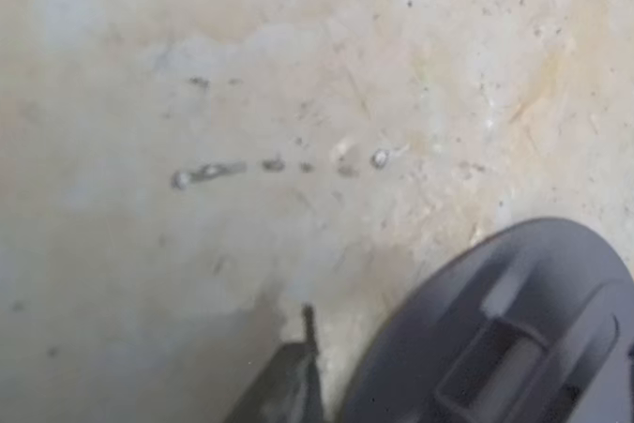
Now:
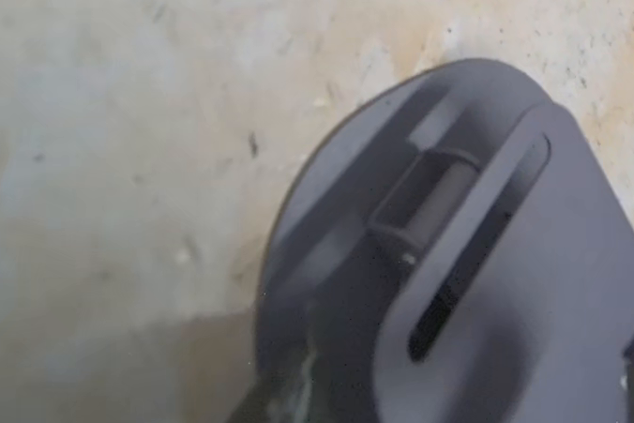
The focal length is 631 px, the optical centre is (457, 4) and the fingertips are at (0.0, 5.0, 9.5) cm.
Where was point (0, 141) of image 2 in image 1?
out of view
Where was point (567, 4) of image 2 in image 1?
[621, 141]
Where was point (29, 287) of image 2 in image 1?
out of view
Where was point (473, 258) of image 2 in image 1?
out of view
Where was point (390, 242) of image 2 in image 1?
[455, 419]
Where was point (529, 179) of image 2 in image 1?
[600, 355]
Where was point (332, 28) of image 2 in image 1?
[384, 233]
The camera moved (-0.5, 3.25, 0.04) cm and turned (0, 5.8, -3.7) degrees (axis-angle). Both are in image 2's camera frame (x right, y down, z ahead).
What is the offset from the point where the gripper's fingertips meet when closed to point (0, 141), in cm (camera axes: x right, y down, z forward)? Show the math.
Match in image 1: out of view, so can't triangulate
Depth ≈ 7.6 cm
Right of the camera = (x − centre x) × depth / focal length = (0 − 457) × 7.6 / 631 = -5.5 cm
Down from the camera = (y − centre y) × depth / focal length = (141 − 4) × 7.6 / 631 = 1.7 cm
Offset = (right, down, depth) − fingertips = (-5.5, 1.7, 7.6) − (0.0, 5.0, 9.5) = (-5.5, -3.3, -1.9) cm
Is that point where the fingertips would close? no
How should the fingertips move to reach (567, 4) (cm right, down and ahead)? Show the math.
Match in image 1: (621, 141)
Lens distortion: small
Corrected for the turn = (621, 141) rotated by (0, -5.8, 3.7) degrees = (545, 146)
Parallax in y = 146 − 4 = 142 px
Pixels from centre = 146 − 4 = 142 px
Depth = (focal length × move down − pixels from centre × move ahead) / parallax = (631 × 3.25 − 142 × 0.04) / 142 = (2050.75 − 5.68) / 142 = 2045.07 / 142 = 14.4 cm
Right of the camera = (x − centre x) × depth / focal length = (567 − 457) × 14.4 / 631 = 2.5 cm
Down from the camera = (y − centre y) × depth / focal length = (4 − 4) × 14.4 / 631 = 0.0 cm
Offset = (right, down, depth) − fingertips = (2.5, 0.0, 14.4) − (0.0, 5.0, 9.5) = (2.5, -5.0, 4.9) cm
Is that point where the fingertips would close? no
